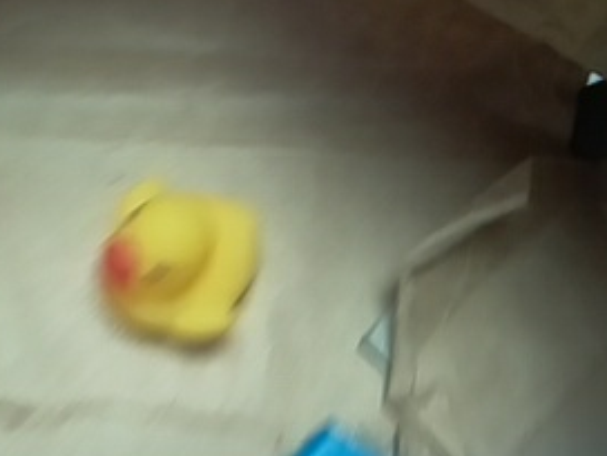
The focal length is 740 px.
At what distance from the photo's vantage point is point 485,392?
163mm

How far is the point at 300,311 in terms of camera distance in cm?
16.1

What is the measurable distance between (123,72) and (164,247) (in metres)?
0.051

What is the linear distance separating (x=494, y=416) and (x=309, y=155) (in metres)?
0.070

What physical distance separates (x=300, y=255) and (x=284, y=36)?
5.2 cm

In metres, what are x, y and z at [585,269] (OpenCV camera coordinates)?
(0.064, 0.009, 0.179)

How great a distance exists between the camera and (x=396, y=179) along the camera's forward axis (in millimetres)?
178

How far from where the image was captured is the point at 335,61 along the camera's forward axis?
0.593 feet

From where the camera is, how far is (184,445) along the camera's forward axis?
0.145 metres

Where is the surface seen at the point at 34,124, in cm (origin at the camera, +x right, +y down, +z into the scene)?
(-6.0, -2.4, 16.2)

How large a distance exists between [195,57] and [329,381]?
3.13 inches

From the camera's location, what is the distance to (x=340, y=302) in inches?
6.46

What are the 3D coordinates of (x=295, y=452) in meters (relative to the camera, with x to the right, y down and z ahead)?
(-0.001, 0.046, 0.150)

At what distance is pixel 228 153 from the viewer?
171mm

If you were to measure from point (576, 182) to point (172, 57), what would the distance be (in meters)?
0.099

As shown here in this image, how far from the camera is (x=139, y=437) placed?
0.143 meters

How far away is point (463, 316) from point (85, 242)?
0.084 meters

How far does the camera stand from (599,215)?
18.4 centimetres
